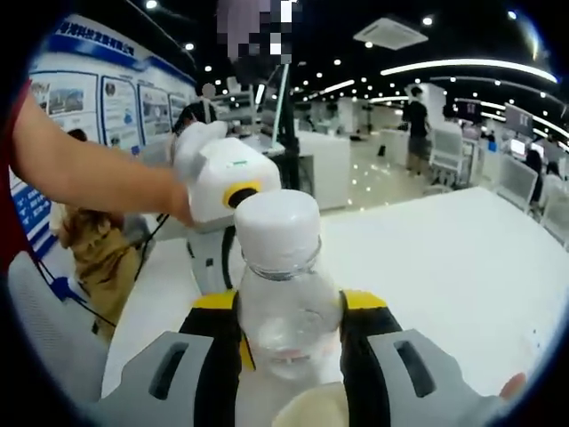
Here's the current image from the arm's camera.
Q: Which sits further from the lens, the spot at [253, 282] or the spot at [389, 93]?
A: The spot at [389, 93]
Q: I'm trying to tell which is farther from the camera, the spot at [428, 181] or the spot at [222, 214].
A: The spot at [428, 181]
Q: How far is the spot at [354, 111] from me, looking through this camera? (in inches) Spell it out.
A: One hundred eighty-seven inches
